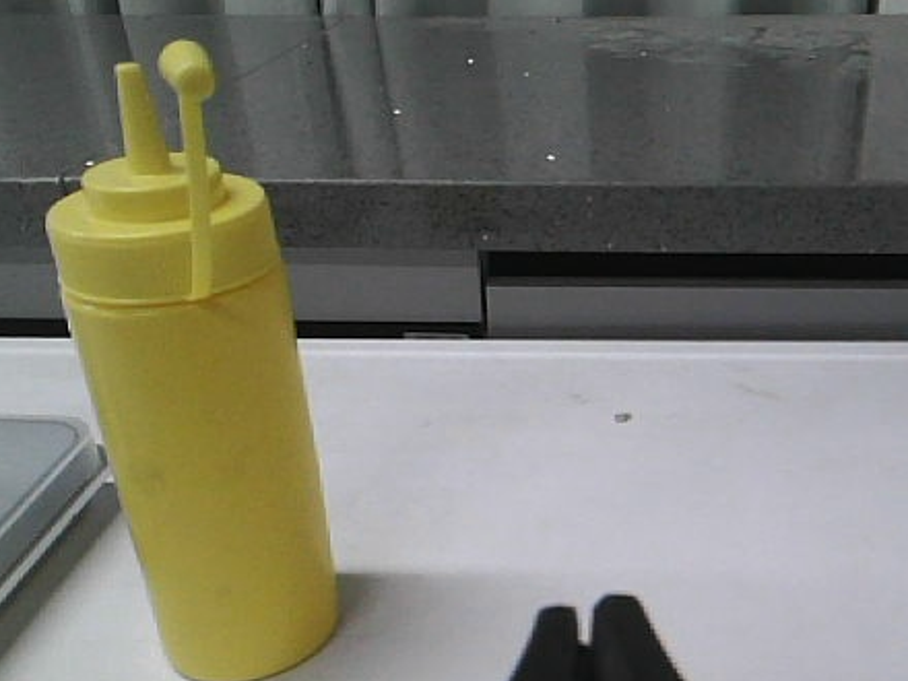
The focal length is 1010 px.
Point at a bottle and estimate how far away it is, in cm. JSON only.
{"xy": [166, 240], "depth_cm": 27.6}
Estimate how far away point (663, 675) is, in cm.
9.4
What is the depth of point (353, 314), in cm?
60.3
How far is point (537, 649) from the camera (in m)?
0.100
